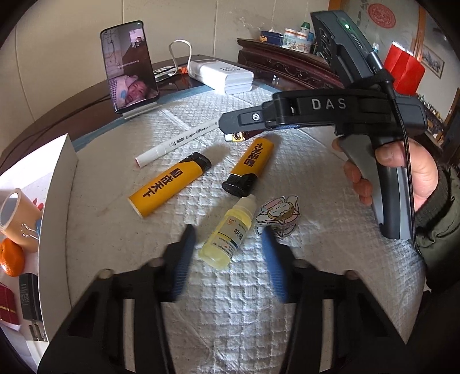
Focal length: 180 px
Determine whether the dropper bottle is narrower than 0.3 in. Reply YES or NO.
NO

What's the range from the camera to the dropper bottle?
4.2 in.

